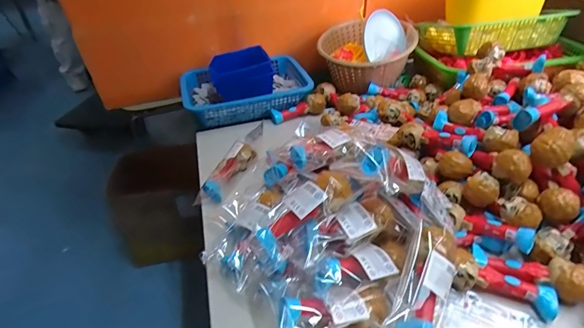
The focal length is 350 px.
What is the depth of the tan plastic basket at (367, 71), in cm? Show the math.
Opposite edges: (316, 44), (417, 43)
Physical span ≈ 24.6 cm
Span in the image = sqrt((417 - 316)^2 + (44 - 43)^2) = 101 px
Depth = focal length * physical span / span in the image = 350 * 24.6 / 101 = 85.2 cm
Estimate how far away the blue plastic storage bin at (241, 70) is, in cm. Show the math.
Opposite edges: (210, 81), (272, 66)
Physical span ≈ 14.9 cm
Span in the image = sqrt((272 - 210)^2 + (81 - 66)^2) = 64 px
Depth = focal length * physical span / span in the image = 350 * 14.9 / 64 = 81.5 cm
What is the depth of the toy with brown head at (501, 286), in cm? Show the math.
Opposite edges: (455, 263), (559, 302)
Physical span ≈ 13.1 cm
Span in the image = sqrt((559 - 455)^2 + (302 - 263)^2) = 111 px
Depth = focal length * physical span / span in the image = 350 * 13.1 / 111 = 41.3 cm
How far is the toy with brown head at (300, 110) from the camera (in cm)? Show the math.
Opposite edges: (268, 115), (326, 101)
Physical span ≈ 13.2 cm
Span in the image = sqrt((326 - 268)^2 + (115 - 101)^2) = 60 px
Depth = focal length * physical span / span in the image = 350 * 13.2 / 60 = 77.0 cm
